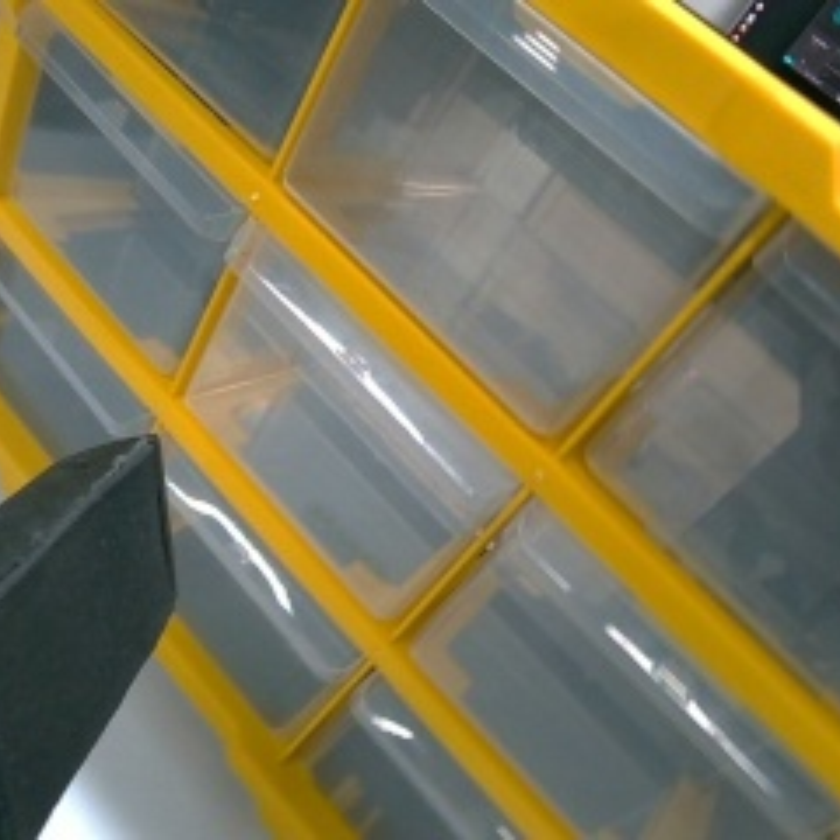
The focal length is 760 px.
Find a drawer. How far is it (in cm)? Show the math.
Pixel: (540, 211)
Endpoints: (400, 297), (602, 68)
Size in the image = sqrt((602 - 400)^2 + (297 - 68)^2) = 305 px
Actual size: about 8.0 cm
Distance = focal length * actual size / size in the image = 760 * 8.0 / 305 = 19.9 cm
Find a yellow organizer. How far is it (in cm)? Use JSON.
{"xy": [519, 330], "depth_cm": 20.3}
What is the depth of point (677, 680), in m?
0.20
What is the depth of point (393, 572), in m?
0.25
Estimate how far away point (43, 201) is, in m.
0.30
